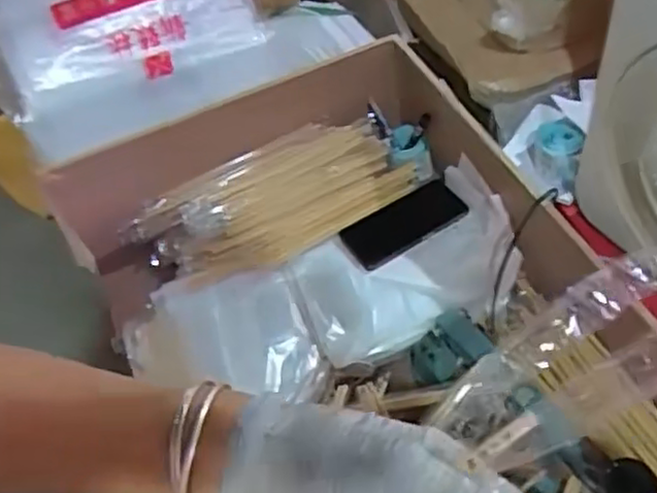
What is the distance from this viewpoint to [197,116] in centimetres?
95.8

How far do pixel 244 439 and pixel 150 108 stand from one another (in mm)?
1093

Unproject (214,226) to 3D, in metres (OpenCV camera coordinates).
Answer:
(-0.151, -0.028, 0.973)

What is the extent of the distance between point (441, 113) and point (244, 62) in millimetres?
525

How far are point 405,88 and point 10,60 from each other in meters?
0.729

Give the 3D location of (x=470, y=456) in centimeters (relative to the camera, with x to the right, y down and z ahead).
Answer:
(5.8, 8.5, 28.7)

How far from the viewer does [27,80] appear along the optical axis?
4.194 ft

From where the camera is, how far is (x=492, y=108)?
1558 mm

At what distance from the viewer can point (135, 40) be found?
1290 millimetres

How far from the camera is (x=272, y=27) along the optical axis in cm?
141.3

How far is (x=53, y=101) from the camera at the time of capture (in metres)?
1.280

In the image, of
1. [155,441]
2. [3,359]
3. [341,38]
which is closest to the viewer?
[155,441]

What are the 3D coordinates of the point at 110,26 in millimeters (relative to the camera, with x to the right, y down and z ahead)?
(-373, -382, 1261)

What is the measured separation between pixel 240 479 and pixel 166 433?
0.126 ft

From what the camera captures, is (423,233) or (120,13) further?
(120,13)

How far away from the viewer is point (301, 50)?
1.440 metres

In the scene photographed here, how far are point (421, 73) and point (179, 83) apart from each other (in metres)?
0.562

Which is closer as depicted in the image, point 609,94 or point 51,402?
point 51,402

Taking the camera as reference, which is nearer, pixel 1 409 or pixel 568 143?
pixel 1 409

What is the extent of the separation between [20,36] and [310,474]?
121.3 centimetres

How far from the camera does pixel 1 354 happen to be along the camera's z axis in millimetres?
346

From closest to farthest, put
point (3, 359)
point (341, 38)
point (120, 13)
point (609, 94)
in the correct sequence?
point (3, 359), point (609, 94), point (120, 13), point (341, 38)

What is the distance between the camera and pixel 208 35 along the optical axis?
1332 mm
